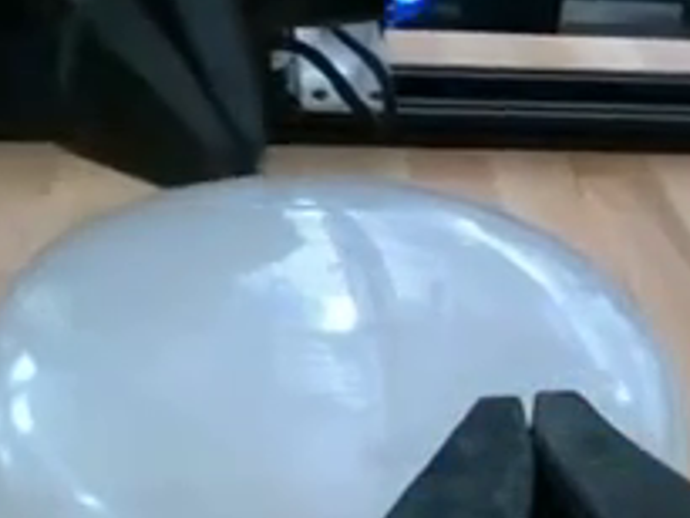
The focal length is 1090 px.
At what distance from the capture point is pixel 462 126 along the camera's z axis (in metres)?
0.57

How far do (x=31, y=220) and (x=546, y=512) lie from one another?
0.44 metres

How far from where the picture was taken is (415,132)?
1.865 feet

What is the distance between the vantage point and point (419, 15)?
2486 millimetres

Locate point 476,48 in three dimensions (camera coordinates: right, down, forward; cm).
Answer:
(8.4, -13.3, 68.4)

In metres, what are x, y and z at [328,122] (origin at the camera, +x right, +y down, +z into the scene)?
(-0.007, -0.071, 0.569)

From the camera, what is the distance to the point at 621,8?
8.859ft

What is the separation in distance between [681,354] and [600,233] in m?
0.09

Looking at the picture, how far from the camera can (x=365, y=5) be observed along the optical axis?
275mm

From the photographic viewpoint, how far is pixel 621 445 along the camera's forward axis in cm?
8.9

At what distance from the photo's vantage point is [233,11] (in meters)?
0.19

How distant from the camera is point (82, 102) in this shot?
188mm

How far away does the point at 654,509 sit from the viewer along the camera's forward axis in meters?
0.08

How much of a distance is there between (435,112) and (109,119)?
39.5cm

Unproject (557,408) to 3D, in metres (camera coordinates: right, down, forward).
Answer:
(0.020, 0.014, 0.099)
